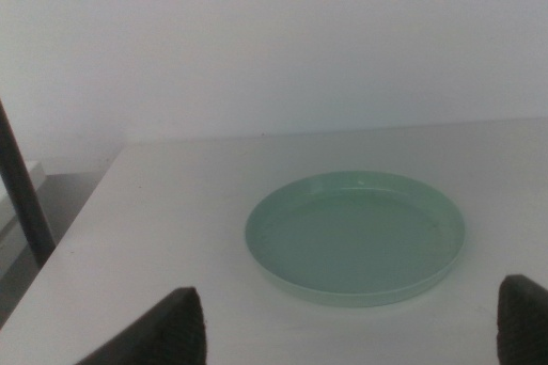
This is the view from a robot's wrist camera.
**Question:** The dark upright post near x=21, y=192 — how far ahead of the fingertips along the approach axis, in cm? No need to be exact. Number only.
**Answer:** 27

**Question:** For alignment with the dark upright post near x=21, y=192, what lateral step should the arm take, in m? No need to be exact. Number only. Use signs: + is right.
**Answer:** -0.26

